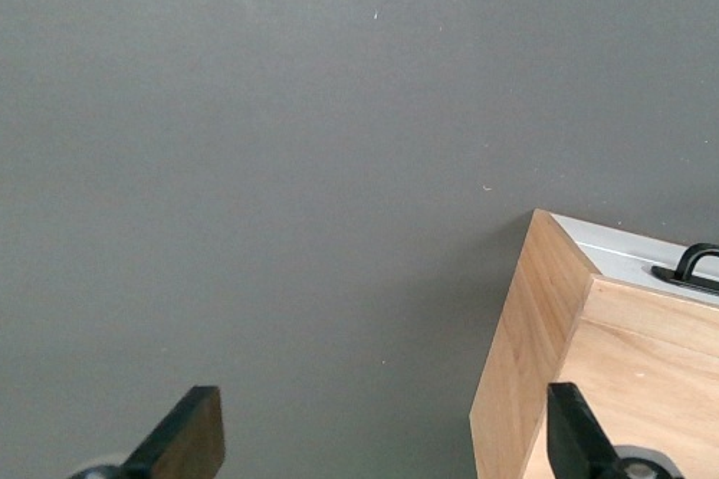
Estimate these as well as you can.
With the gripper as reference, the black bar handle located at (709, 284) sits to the right.
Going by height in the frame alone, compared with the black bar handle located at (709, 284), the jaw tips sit lower.
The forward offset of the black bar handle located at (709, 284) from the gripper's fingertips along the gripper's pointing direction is 10.5 inches.
